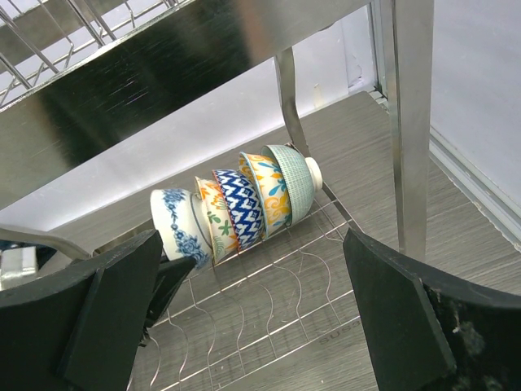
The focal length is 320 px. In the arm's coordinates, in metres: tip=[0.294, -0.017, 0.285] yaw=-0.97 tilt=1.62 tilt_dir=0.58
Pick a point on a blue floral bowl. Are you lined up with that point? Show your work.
Blue floral bowl: at (177, 215)
Where the gripper would land if lowered vertically: (348, 380)
Gap right in the picture ≈ -0.150 m
Gap up in the picture ≈ 0.163 m
Picture right, in the arm's axes = (cos(yaw), sin(yaw)) = (cos(-0.97), sin(-0.97)) = (0.565, -0.825)
Picture up, in the arm's axes = (-sin(yaw), cos(yaw)) = (0.825, 0.565)
Move = gap right * picture right + gap up * picture up = -0.150 * (0.565, -0.825) + 0.163 * (0.825, 0.565) = (0.050, 0.216) m
Goal = tip + move = (0.294, -0.017) + (0.050, 0.216) = (0.344, 0.199) m
Length of the move = sqrt(0.050^2 + 0.216^2) = 0.222 m
Lined up (within 0.02 m)? 0.222 >= 0.02, so no
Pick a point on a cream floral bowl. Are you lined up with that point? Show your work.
Cream floral bowl: at (261, 170)
Where the gripper would land if lowered vertically: (348, 380)
Gap right in the picture ≈ -0.040 m
Gap up in the picture ≈ 0.196 m
Picture right, in the arm's axes = (cos(yaw), sin(yaw)) = (cos(-0.97), sin(-0.97)) = (0.565, -0.825)
Picture up, in the arm's axes = (-sin(yaw), cos(yaw)) = (0.825, 0.565)
Move = gap right * picture right + gap up * picture up = -0.040 * (0.565, -0.825) + 0.196 * (0.825, 0.565) = (0.139, 0.144) m
Goal = tip + move = (0.294, -0.017) + (0.139, 0.144) = (0.433, 0.127) m
Length of the move = sqrt(0.139^2 + 0.144^2) = 0.200 m
Lined up (within 0.02 m)? 0.200 >= 0.02, so no
